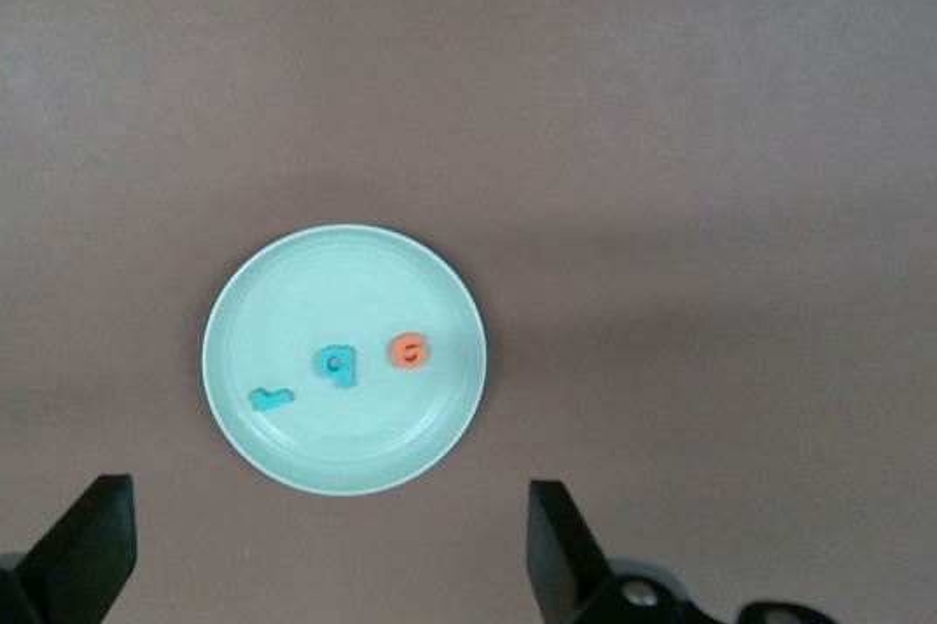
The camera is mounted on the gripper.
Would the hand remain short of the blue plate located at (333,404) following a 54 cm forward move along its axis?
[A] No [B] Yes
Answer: [A] No
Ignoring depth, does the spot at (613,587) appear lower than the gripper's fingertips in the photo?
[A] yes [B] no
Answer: [A] yes
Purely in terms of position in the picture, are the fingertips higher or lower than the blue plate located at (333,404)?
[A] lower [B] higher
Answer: [A] lower
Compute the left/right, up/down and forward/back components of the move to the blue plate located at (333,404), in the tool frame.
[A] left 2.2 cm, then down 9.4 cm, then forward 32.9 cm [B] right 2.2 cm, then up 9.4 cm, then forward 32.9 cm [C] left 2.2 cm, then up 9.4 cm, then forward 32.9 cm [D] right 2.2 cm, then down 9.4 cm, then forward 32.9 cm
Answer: [A] left 2.2 cm, then down 9.4 cm, then forward 32.9 cm
